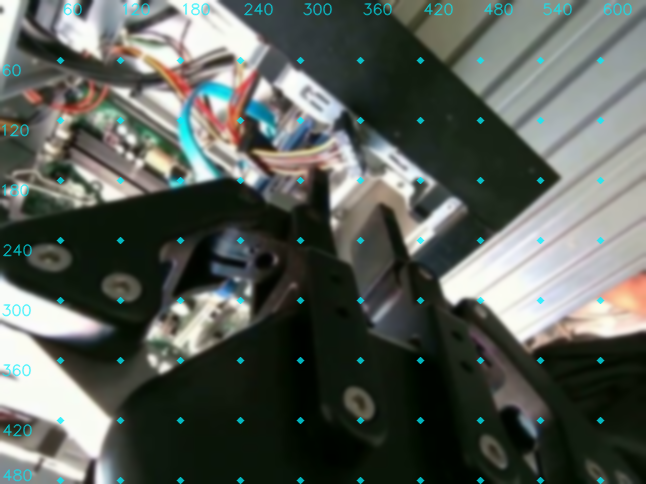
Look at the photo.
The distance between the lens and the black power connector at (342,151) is 6.3 in.
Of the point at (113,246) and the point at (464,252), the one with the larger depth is the point at (464,252).
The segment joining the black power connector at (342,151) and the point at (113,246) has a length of 4.2 in.
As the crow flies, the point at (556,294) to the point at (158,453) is 18.1 in.
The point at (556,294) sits 16.6 in from the camera.
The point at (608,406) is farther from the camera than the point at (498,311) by 8.5 in.
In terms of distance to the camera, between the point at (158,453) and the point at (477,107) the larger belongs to the point at (477,107).
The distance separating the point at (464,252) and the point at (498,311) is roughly 11.3 in.
